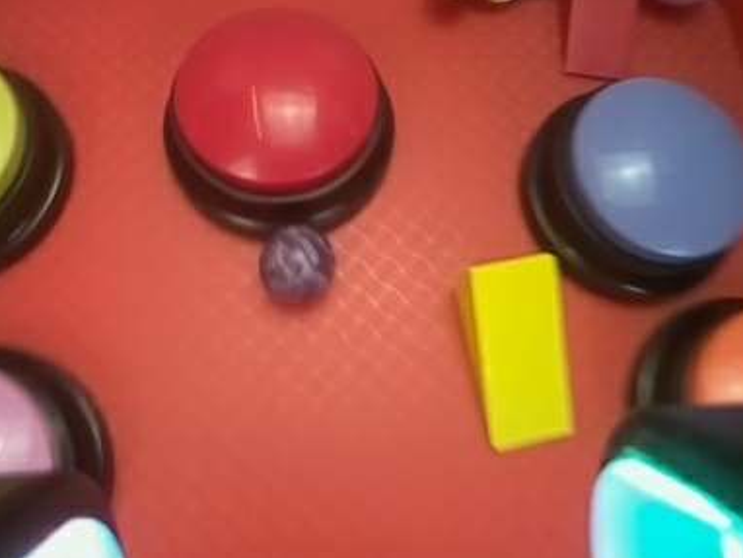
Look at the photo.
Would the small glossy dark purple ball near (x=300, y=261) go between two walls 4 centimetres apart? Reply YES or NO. YES
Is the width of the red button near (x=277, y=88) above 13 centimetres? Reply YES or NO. NO
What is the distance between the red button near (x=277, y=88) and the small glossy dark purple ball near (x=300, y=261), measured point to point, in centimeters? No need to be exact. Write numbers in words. six centimetres
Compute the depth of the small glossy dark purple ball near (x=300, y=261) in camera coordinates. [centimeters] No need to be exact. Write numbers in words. twenty-one centimetres
